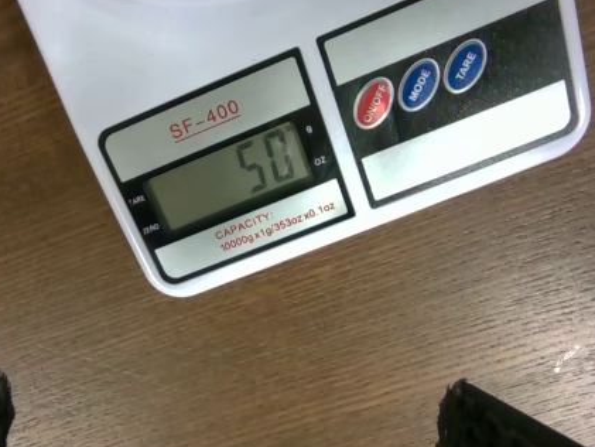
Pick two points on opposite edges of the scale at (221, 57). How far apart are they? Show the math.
Actual span: about 15.9 cm
Edge pixels: (81, 141), (577, 141)
Apparent span = 577 - 81 = 496 px
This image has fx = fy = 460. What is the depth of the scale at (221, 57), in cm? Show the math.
Depth = focal length * actual span / apparent span = 460 * 15.9 / 496 = 14.7 cm
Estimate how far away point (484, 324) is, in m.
0.173
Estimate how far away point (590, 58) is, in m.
0.154
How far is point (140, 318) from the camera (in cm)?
17.9
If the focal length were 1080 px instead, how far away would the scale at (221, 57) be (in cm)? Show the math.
Depth = focal length * actual span / apparent span = 1080 * 15.9 / 496 = 34.6 cm
